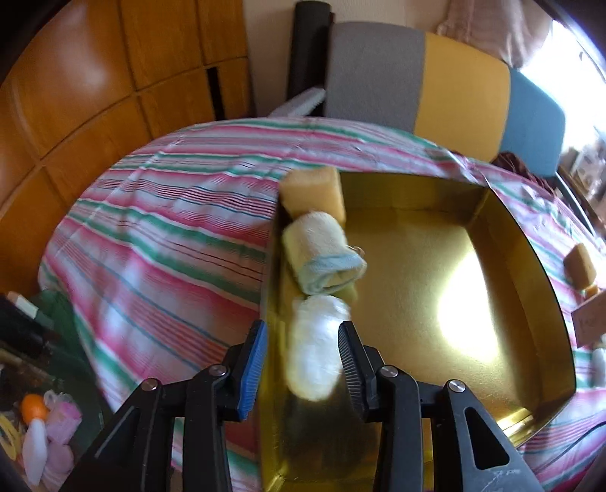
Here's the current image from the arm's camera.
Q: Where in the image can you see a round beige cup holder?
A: I can't spot any round beige cup holder.
